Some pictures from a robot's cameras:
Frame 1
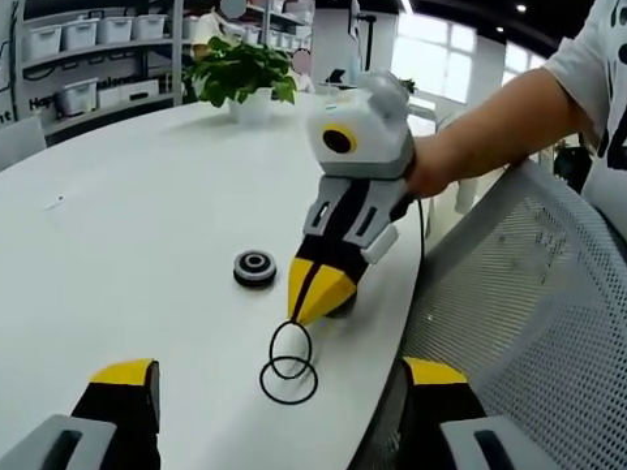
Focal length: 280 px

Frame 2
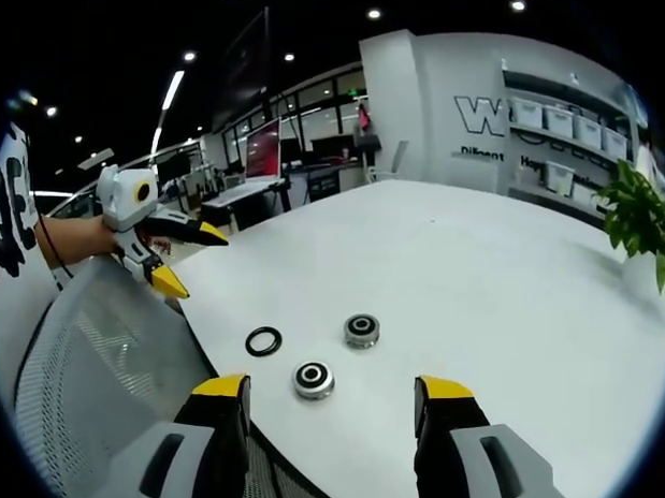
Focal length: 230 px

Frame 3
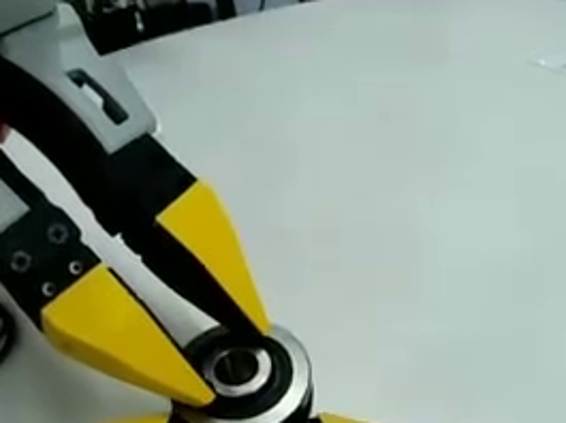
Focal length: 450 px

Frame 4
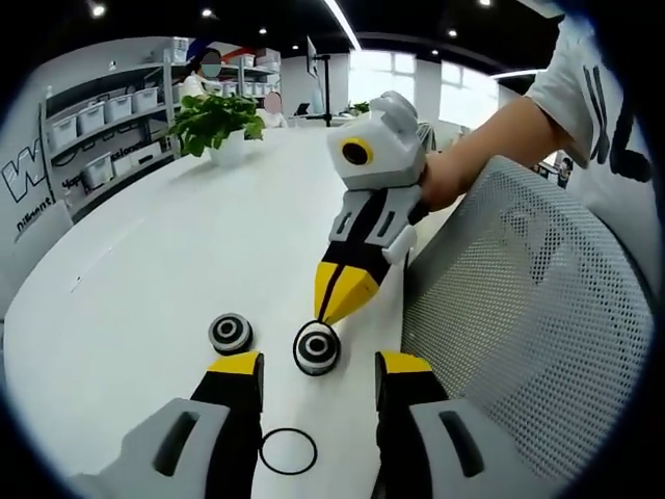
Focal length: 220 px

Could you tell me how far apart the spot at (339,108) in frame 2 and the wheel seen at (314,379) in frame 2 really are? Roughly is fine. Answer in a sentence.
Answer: It comes to 418 centimeters.
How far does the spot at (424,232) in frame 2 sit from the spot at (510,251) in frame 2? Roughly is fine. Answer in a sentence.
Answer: It comes to 22 centimeters.
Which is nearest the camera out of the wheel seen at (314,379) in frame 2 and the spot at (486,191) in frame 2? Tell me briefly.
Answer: the wheel seen at (314,379) in frame 2
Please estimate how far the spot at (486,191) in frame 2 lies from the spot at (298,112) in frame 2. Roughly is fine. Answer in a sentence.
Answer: It comes to 413 centimeters.
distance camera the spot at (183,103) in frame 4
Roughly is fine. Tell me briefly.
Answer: Close to 51 centimeters.
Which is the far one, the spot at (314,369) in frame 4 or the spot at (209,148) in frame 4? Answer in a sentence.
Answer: The spot at (209,148) in frame 4 is further away.
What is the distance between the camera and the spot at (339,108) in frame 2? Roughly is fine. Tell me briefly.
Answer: Roughly 346 centimeters.
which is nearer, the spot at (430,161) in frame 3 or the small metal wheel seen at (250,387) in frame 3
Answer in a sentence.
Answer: The small metal wheel seen at (250,387) in frame 3 is nearer.
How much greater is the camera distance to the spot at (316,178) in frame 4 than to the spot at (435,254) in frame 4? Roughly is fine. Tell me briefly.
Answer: Something like 31 centimeters.
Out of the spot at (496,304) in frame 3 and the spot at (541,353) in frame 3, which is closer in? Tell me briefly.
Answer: The spot at (541,353) in frame 3, it seems.
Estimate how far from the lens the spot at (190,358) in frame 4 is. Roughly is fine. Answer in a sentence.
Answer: That's 17 centimeters.
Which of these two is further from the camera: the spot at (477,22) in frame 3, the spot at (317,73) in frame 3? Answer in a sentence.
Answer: I'd go with the spot at (477,22) in frame 3.
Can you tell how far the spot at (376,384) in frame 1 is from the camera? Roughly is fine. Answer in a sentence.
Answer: Its depth is about 20 centimeters.
